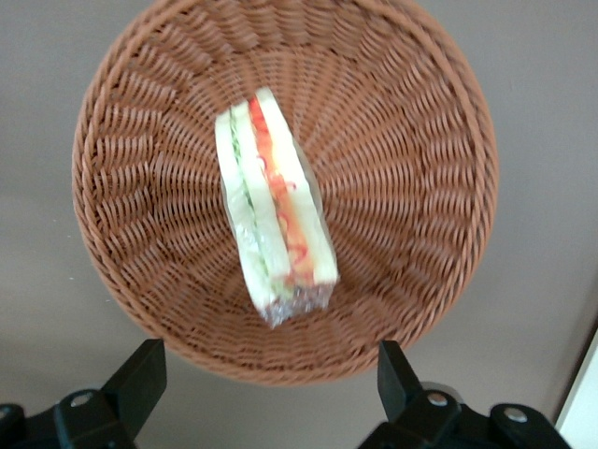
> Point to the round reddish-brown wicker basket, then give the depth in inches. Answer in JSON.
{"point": [402, 168], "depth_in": 11.1}
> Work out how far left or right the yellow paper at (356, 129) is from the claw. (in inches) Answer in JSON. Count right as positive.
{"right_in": null}
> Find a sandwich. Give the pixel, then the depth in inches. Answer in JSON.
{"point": [271, 220], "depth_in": 7.5}
